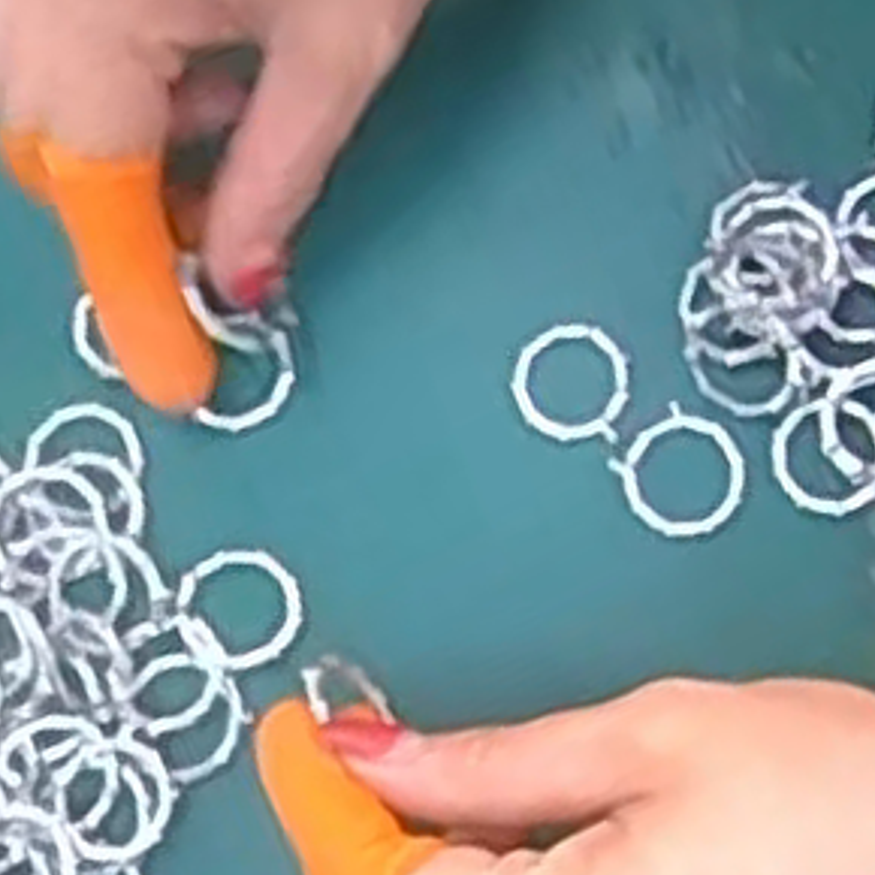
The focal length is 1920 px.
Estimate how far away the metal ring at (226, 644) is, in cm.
36.7
